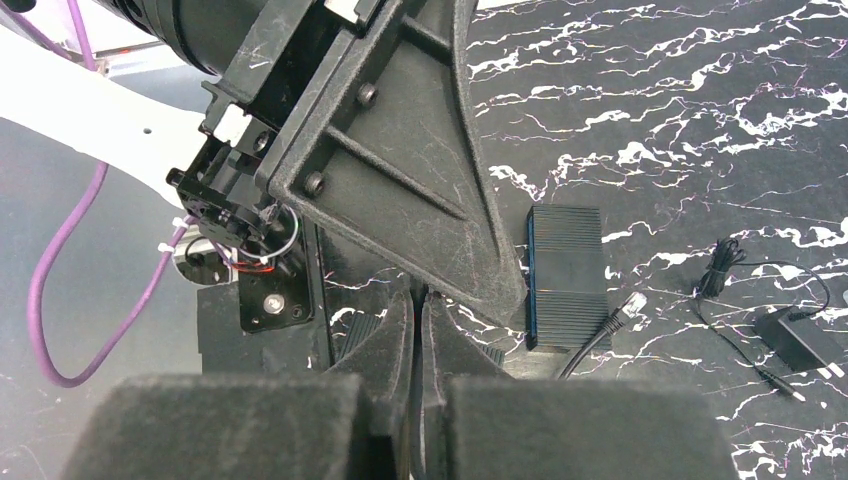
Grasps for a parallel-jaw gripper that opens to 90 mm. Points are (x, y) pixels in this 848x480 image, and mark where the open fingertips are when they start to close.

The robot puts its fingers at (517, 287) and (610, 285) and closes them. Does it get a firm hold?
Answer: Yes

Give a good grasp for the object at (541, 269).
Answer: [[518, 283], [609, 287]]

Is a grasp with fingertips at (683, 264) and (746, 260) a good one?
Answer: Yes

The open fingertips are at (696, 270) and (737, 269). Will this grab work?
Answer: Yes

